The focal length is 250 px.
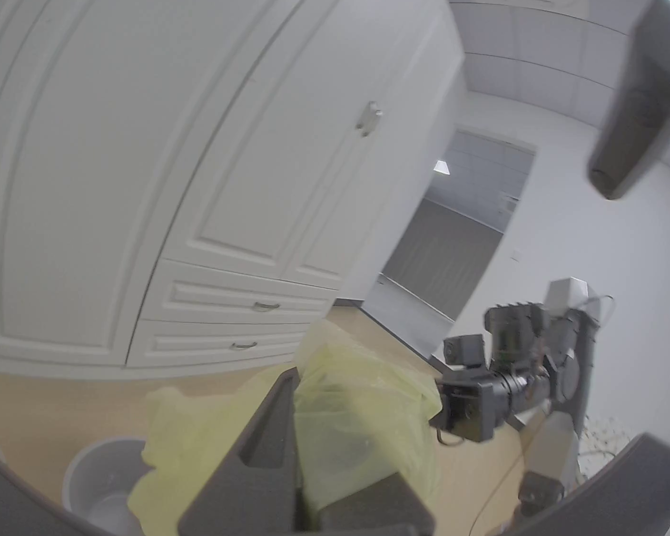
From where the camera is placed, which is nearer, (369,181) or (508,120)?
(369,181)

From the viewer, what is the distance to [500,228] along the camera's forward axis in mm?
5711

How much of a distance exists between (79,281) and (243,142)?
1.540ft

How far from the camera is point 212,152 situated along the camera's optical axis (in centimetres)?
43.7

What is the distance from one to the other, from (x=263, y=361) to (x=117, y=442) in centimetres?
76.3

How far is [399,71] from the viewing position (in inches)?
26.81

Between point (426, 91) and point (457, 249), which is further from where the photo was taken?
point (457, 249)

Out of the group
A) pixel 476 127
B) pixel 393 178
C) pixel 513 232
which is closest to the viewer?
pixel 393 178

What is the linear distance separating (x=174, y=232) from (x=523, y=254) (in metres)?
2.55

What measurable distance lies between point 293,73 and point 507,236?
7.653 ft

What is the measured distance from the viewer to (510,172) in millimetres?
3375

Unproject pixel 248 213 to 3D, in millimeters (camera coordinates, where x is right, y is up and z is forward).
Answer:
(-217, 137, 584)

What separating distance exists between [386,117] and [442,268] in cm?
620.4

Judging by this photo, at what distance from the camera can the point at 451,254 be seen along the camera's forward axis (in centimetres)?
637.7

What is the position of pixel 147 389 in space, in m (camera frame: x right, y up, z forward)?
(-0.556, -0.386, 0.583)

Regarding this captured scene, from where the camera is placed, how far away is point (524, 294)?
194.1cm

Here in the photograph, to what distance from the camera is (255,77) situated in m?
0.41

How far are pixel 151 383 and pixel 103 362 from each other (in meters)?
0.19

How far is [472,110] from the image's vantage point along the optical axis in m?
2.32

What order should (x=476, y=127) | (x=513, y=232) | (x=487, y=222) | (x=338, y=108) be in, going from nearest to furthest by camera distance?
(x=338, y=108)
(x=513, y=232)
(x=476, y=127)
(x=487, y=222)

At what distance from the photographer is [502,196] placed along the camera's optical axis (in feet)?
13.92

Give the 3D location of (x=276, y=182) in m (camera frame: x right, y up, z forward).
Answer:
(-0.149, 0.219, 0.595)
